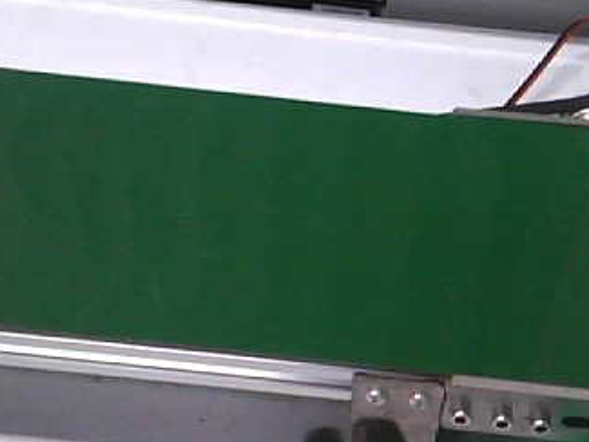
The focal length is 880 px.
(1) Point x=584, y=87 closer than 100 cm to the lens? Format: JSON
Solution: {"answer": true}
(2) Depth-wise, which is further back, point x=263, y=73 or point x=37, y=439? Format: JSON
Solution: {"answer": "point x=263, y=73"}
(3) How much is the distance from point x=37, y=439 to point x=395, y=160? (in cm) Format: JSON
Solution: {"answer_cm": 19.0}
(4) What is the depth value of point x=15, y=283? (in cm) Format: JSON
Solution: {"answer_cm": 33.4}
